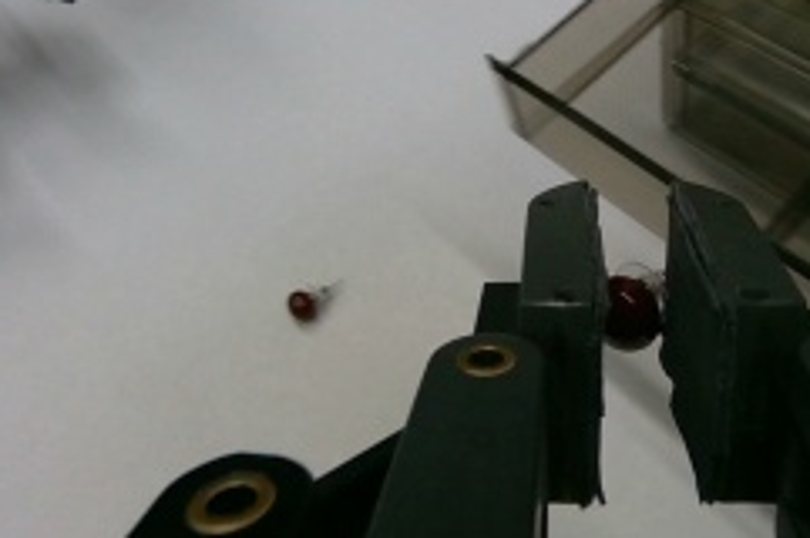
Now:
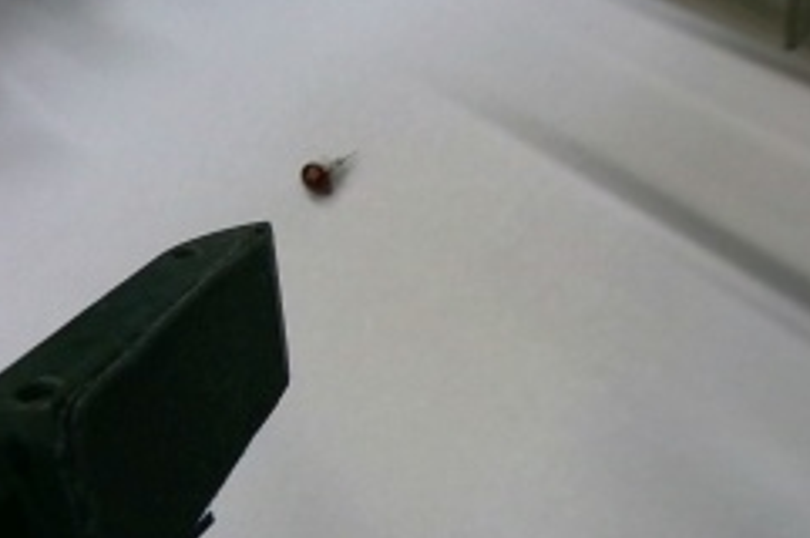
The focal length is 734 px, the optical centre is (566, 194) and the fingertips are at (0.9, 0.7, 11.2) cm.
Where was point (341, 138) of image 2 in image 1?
[329, 261]
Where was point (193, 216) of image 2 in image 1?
[184, 326]
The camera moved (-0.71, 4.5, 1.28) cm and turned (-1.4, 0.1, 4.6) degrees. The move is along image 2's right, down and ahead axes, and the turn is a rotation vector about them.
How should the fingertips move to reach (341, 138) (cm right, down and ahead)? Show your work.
In image 1: (329, 261)
Lens distortion: small
Without the rotation = (329, 261) rotated by (1.4, -0.1, -4.6) degrees = (334, 262)
Disparity in y = 262 - 138 = 124 px
Pixels from centre = 262 - 194 = 68 px
Depth = (focal length · move down - pixels from centre · move ahead) / disparity = (734 · 4.5 - 68 · 1.28) / 124 = (3303 - 87.04) / 124 = 3215.96 / 124 = 25.9 cm
Right of the camera = (x - centre x) · depth / focal length = (341 - 566) · 25.9 / 734 = -7.9 cm
Down from the camera = (y - centre y) · depth / focal length = (138 - 194) · 25.9 / 734 = -2.0 cm
Offset = (right, down, depth) - fingertips = (-7.9, -2.0, 25.9) - (0.9, 0.7, 11.2) = (-8.8, -2.7, 14.7) cm
Would the fingertips close on that exact spot? no
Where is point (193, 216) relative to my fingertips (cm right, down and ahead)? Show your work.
In image 1: (184, 326)
Lens distortion: small
Without the rotation = (184, 326) rotated by (1.4, -0.1, -4.6) degrees = (195, 338)
Disparity in y = 338 - 216 = 122 px
Pixels from centre = 338 - 194 = 144 px
Depth = (focal length · move down - pixels from centre · move ahead) / disparity = (734 · 4.5 - 144 · 1.28) / 122 = (3303 - 184.32) / 122 = 3118.68 / 122 = 25.6 cm
Right of the camera = (x - centre x) · depth / focal length = (193 - 566) · 25.6 / 734 = -13.0 cm
Down from the camera = (y - centre y) · depth / focal length = (216 - 194) · 25.6 / 734 = 0.8 cm
Offset = (right, down, depth) - fingertips = (-13.0, 0.8, 25.6) - (0.9, 0.7, 11.2) = (-13.9, 0.1, 14.4) cm
Would the fingertips close on that exact spot? no
